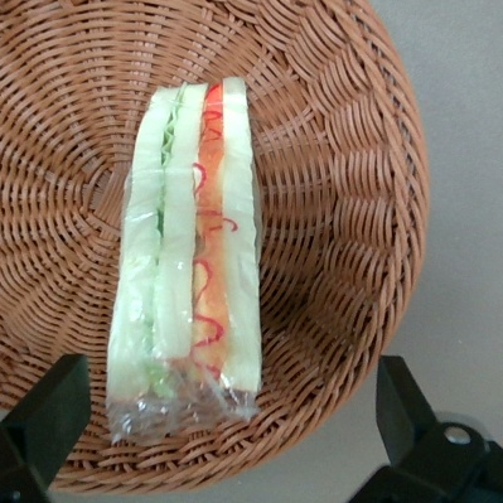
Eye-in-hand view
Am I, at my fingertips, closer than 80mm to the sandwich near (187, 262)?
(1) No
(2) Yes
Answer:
2
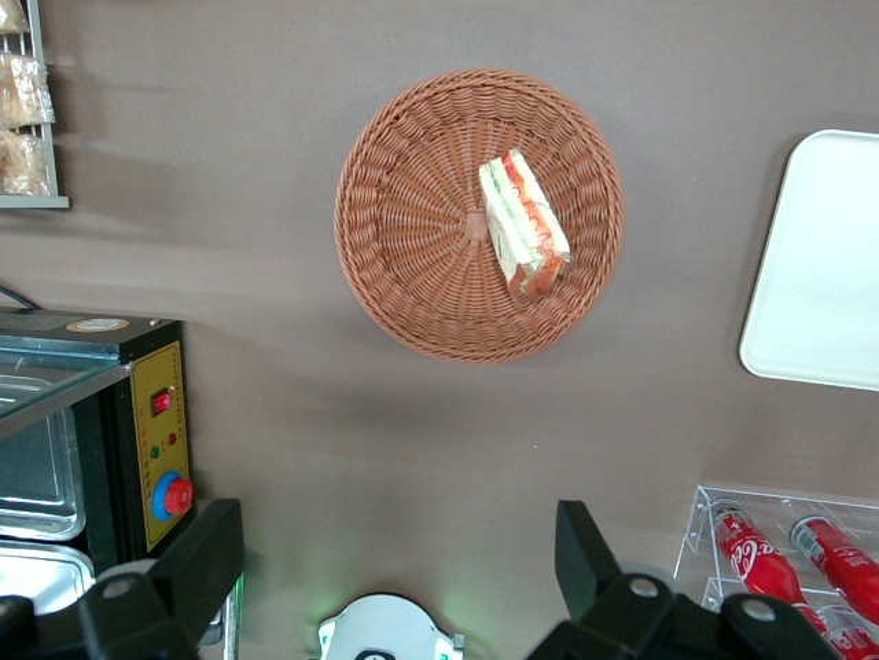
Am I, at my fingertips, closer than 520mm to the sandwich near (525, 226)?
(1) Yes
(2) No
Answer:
1
